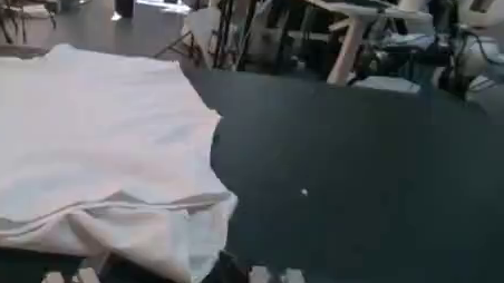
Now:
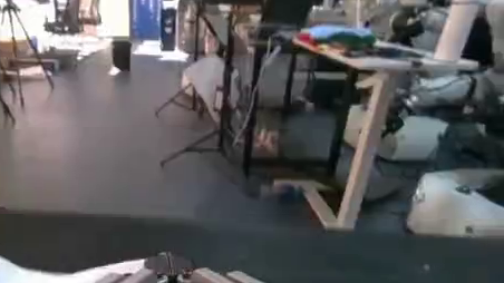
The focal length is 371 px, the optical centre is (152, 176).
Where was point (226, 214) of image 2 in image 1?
hidden
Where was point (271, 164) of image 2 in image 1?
hidden
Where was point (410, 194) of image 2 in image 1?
hidden
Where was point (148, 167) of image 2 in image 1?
hidden
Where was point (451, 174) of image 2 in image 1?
hidden
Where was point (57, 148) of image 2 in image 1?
hidden
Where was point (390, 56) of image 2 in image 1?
[363, 4]
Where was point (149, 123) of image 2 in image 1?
hidden
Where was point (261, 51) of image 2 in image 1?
out of view
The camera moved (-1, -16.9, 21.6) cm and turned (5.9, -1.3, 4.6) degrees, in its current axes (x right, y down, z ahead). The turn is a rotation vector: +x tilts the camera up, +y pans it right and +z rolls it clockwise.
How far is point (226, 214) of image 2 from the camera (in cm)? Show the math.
Same point in image 1: hidden, so can't triangulate
Depth ≈ 182.4 cm
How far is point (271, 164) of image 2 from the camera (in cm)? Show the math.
Same point in image 1: hidden, so can't triangulate
Depth ≈ 226.1 cm
